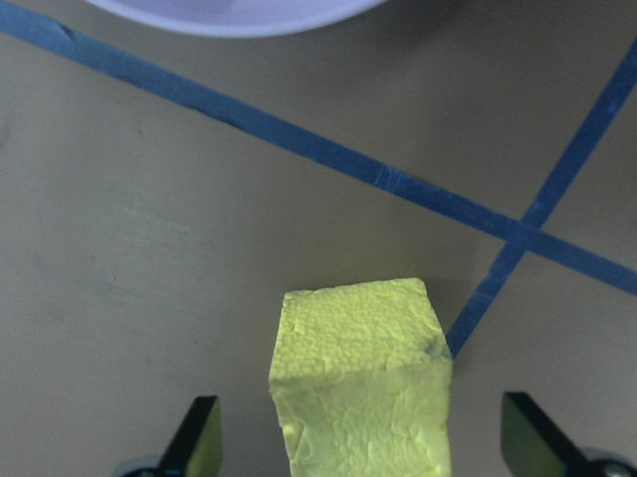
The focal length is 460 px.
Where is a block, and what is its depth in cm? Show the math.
Location: (358, 383)
Endpoints: (270, 377), (451, 377)
Apparent span = 451 - 270 = 181 px
Actual span ≈ 5.8 cm
Depth = focal length × actual span / apparent span = 460 × 5.8 / 181 = 14.7 cm
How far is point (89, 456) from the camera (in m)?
0.237
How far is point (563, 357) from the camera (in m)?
0.214
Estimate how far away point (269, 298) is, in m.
0.202
